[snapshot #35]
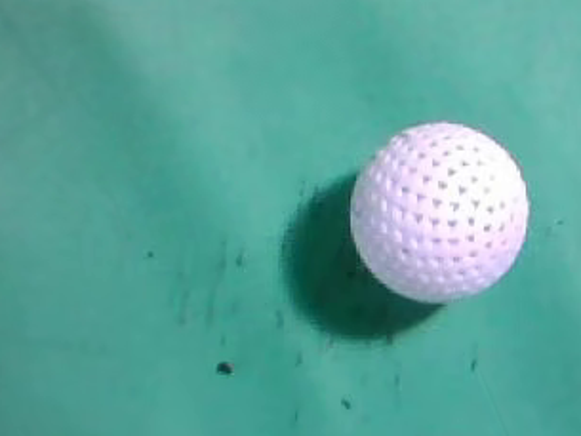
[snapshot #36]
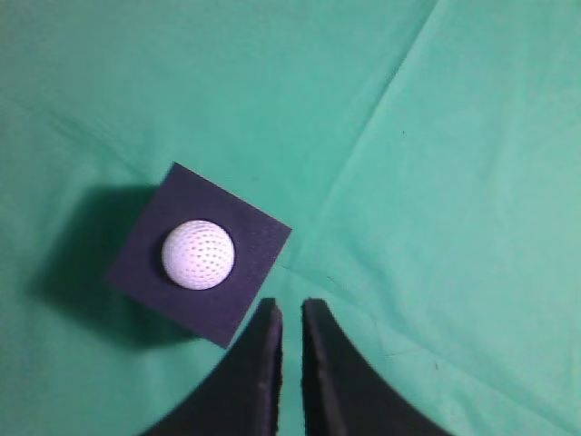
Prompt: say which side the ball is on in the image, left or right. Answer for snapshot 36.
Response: Left

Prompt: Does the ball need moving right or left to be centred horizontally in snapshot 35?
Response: Left

